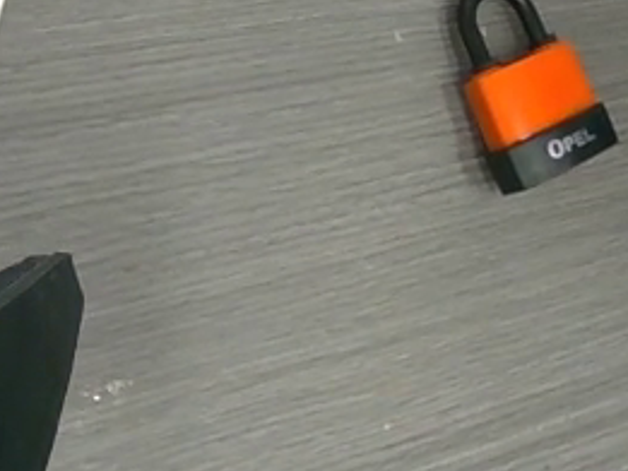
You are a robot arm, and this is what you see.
straight-line distance the padlock near (535, 92) to the point at (246, 431) (centimetres) = 14.6
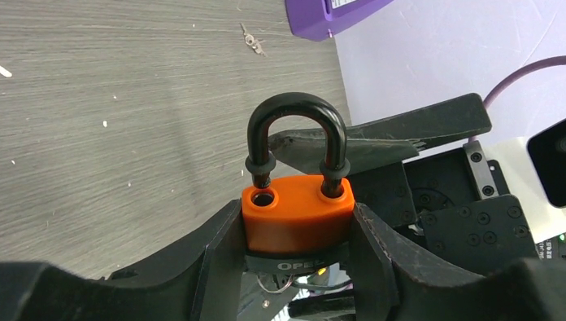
straight-line distance the point at (285, 70) to the orange padlock near (298, 205) (centimetres) = 48.7
